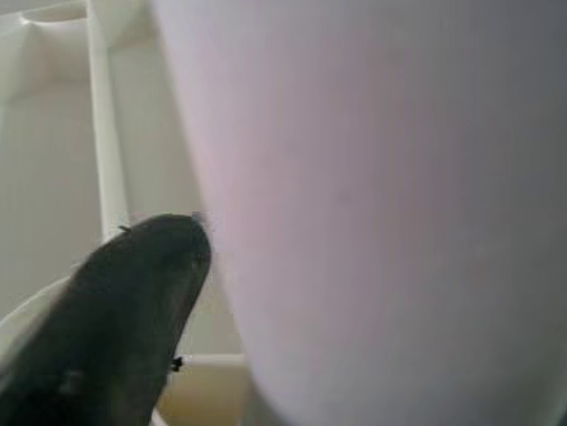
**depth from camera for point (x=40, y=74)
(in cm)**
Point (x=40, y=74) sits about 26.0 cm away.

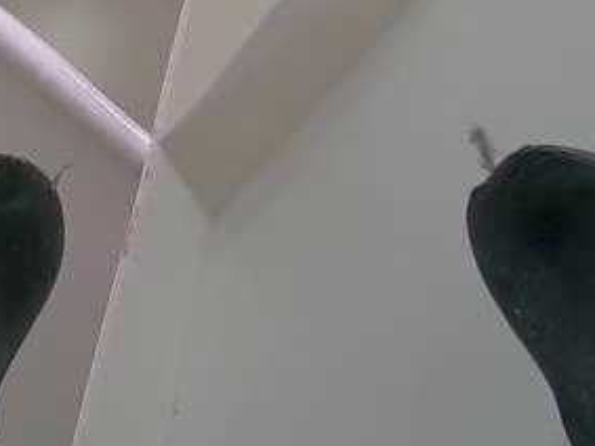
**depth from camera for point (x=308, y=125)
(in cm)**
Point (x=308, y=125) sits about 13.9 cm away.

